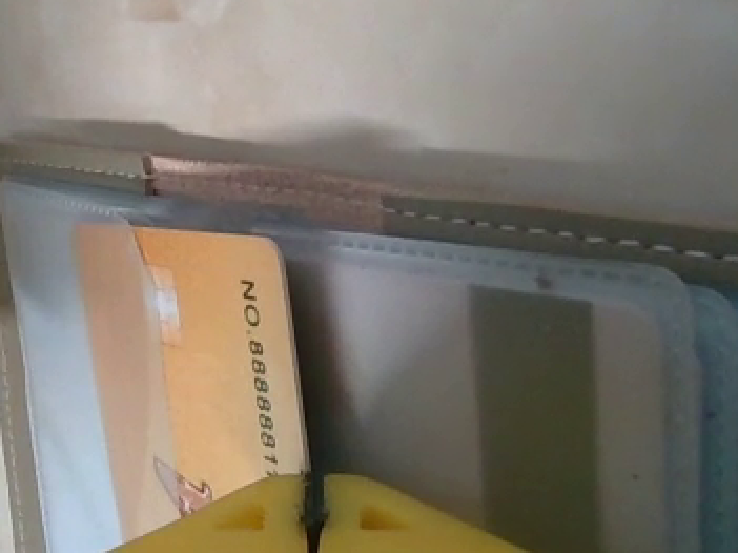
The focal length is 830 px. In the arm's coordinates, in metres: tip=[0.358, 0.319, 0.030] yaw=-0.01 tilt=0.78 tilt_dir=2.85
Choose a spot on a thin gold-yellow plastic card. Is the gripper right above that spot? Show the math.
Thin gold-yellow plastic card: pixel (188, 369)
Going straight down, the gripper lands at: (411, 459)
Gap right in the image: about -0.025 m
Gap up in the image: about 0.011 m
Image right, in the arm's axes = (cos(yaw), sin(yaw)) = (cos(-0.01), sin(-0.01)) = (1.000, -0.010)
Image up, in the arm's axes = (-sin(yaw), cos(yaw)) = (0.010, 1.000)
Move = gap right * image right + gap up * image up = -0.025 * (1.000, -0.010) + 0.011 * (0.010, 1.000) = (-0.025, 0.011) m
Target = tip + move = (0.358, 0.319) + (-0.025, 0.011) = (0.333, 0.330) m
Length of the move = sqrt((-0.025)^2 + 0.011^2) = 0.027 m
Lined up (within 0.02 m)? 0.027 >= 0.02, so no
